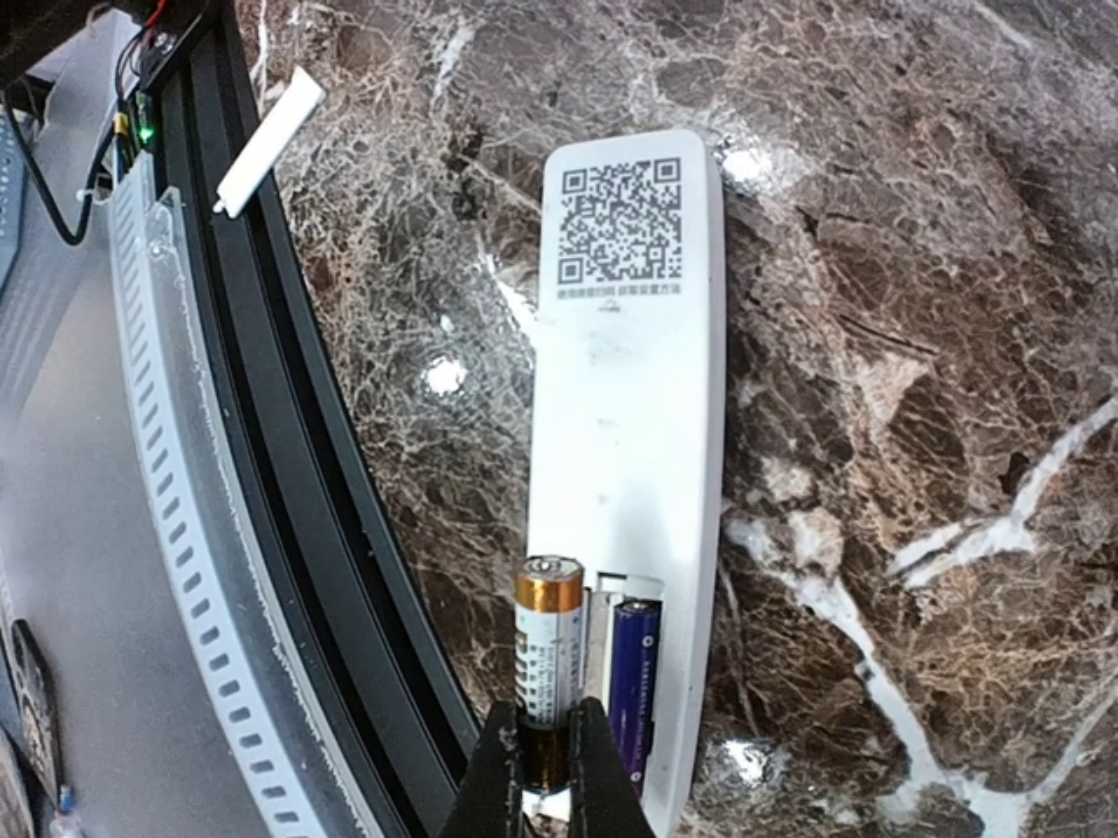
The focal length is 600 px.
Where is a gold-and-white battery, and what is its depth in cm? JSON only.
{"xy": [554, 655], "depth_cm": 8.5}
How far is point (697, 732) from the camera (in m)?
0.11
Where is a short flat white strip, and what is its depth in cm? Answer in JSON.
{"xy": [271, 142], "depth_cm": 19.6}
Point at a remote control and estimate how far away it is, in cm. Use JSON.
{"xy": [629, 386], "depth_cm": 10.9}
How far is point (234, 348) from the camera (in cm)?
19.9
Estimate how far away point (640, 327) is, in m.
0.11
